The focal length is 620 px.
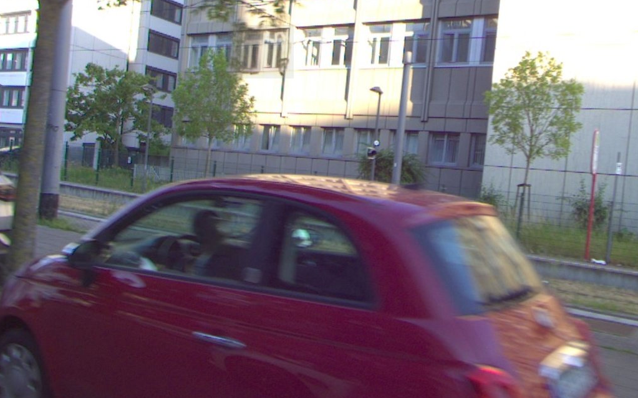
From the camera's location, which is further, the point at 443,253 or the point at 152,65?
the point at 152,65

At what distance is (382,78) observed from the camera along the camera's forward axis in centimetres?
3115

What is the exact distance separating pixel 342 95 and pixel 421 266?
101ft

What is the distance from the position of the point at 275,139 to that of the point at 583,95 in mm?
19883

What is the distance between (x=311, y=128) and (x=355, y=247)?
1256 inches

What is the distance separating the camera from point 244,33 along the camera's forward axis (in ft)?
20.0

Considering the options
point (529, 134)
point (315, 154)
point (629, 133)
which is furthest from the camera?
point (315, 154)

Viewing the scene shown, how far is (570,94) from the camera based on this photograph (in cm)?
1905

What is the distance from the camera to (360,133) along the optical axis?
106 ft

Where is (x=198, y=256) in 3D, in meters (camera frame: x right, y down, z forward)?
(-0.55, 0.26, 2.92)

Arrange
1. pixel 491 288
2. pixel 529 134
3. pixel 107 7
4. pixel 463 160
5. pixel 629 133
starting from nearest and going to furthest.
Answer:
pixel 491 288 → pixel 107 7 → pixel 629 133 → pixel 529 134 → pixel 463 160

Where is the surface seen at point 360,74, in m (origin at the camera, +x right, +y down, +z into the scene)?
(2.19, -6.24, 31.95)

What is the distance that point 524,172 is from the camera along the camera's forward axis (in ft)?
77.3

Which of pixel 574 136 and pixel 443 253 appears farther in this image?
pixel 574 136

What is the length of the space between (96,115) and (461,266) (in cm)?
4093

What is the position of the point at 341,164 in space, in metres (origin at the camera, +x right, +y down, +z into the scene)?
(1.24, -1.75, 32.27)

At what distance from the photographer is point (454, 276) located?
2.24 metres

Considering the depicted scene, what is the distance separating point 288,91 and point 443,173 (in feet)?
34.6

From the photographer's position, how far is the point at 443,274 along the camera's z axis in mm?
2258

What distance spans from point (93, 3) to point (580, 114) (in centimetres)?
1978

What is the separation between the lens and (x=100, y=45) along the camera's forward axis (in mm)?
53747

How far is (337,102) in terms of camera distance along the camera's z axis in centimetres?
3263

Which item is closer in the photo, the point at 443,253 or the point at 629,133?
the point at 443,253
